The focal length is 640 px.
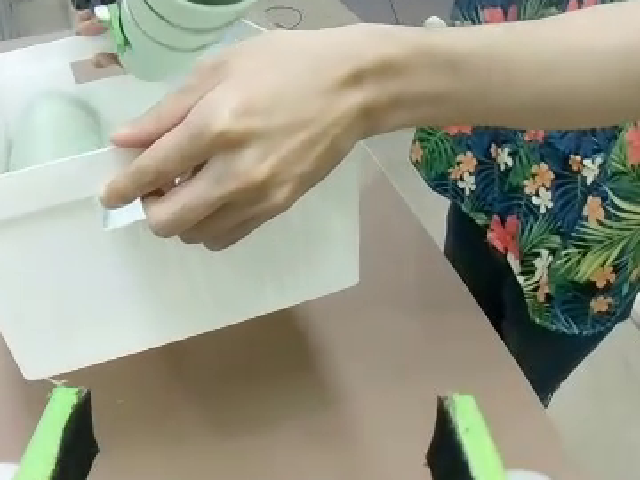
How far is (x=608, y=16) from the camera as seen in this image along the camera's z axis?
0.345 m

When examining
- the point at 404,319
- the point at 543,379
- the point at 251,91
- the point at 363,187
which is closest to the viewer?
the point at 251,91

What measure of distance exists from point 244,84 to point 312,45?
0.041 m

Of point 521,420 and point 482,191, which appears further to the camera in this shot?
point 482,191

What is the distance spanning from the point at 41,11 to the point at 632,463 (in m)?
3.033

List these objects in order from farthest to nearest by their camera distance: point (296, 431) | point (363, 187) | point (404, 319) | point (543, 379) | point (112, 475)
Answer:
point (543, 379), point (363, 187), point (404, 319), point (296, 431), point (112, 475)

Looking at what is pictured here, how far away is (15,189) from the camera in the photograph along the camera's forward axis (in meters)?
0.357

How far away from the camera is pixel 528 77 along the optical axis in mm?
339

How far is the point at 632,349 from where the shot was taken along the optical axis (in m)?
1.829

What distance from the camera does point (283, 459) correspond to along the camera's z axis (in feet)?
1.768

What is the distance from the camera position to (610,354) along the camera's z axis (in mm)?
1809

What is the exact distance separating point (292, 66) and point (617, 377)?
1775 millimetres

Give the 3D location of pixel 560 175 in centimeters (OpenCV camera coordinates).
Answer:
(26.9, -6.8, 67.9)

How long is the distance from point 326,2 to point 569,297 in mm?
2830

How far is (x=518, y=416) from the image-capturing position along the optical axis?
0.594 metres

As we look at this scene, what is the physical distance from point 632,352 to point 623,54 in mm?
1739

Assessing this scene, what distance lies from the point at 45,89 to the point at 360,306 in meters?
0.387

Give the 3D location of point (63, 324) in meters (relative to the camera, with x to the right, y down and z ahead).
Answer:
(-0.179, 0.061, 0.423)

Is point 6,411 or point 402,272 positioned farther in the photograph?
point 402,272

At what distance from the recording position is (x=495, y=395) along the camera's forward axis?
609mm

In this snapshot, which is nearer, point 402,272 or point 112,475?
point 112,475

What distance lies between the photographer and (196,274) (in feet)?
1.470

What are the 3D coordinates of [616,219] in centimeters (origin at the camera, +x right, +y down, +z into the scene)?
(31.3, -1.8, 62.9)
